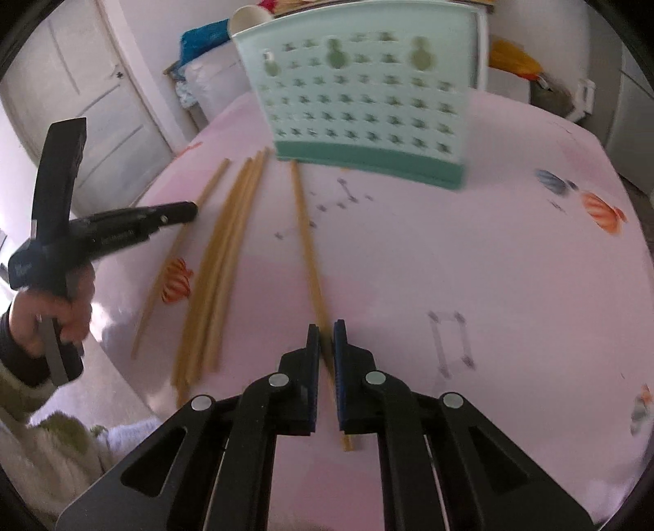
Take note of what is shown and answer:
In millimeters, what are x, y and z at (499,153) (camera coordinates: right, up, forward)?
(169, 112, 179)

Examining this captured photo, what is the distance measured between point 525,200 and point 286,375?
0.204 metres

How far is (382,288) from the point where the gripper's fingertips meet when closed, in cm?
4.0

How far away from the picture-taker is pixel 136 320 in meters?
0.153

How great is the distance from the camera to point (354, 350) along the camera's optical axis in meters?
0.097

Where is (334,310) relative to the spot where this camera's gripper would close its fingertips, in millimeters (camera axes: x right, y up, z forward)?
(4, 15, 1)

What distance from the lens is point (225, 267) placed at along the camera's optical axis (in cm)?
16.0

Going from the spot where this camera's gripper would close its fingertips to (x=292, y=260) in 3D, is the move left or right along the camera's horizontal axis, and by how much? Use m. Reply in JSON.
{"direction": "left", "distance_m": 0.021}

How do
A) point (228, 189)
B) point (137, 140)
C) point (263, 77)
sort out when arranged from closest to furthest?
point (263, 77)
point (228, 189)
point (137, 140)

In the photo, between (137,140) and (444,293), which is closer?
(444,293)

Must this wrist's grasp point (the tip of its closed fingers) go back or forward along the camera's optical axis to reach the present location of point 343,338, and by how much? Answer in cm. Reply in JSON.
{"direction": "back", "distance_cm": 2.5}

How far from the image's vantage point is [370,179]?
183mm

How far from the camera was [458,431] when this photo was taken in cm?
5.1

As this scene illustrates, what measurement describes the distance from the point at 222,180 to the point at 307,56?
0.147 meters

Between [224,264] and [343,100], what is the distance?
149 millimetres

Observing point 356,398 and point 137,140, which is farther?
point 137,140

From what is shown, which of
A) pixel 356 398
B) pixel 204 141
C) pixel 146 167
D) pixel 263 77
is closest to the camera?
pixel 356 398

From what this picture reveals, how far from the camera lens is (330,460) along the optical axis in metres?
0.088

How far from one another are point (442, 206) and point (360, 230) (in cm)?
6.1

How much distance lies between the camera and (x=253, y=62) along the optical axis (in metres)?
0.150

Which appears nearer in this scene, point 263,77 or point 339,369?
point 339,369

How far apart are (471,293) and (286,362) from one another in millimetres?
100

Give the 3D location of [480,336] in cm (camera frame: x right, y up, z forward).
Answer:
(7.8, -3.3, 10.4)

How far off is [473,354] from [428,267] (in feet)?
0.179

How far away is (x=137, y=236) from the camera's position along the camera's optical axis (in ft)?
0.401

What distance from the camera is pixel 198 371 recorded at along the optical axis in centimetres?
12.4

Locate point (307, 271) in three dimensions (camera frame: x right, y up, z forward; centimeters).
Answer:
(-1.0, -0.1, 14.7)
